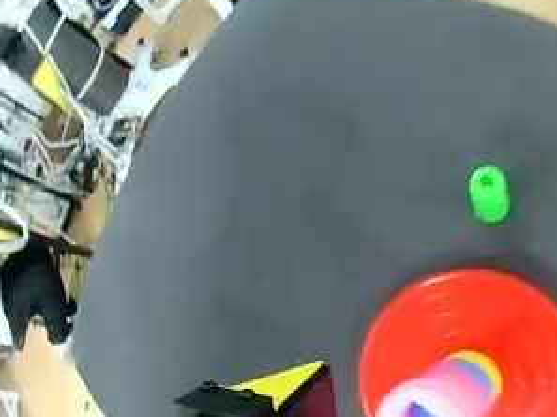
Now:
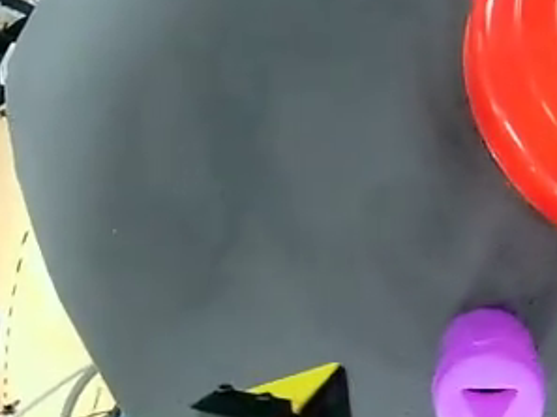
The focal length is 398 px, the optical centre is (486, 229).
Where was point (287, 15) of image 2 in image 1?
hidden
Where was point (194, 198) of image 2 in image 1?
out of view
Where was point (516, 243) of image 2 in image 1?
out of view
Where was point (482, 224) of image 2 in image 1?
out of view
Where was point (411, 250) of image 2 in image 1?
out of view
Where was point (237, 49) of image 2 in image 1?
hidden
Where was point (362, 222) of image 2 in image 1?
out of view
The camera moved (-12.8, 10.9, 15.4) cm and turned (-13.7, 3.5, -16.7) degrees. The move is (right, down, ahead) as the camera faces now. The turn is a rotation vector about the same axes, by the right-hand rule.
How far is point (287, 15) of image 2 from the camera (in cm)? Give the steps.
Same point in image 1: hidden, so can't triangulate
Depth ≈ 15.2 cm
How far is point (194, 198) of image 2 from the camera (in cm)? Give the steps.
Same point in image 1: out of view, so can't triangulate
Depth ≈ 14.9 cm
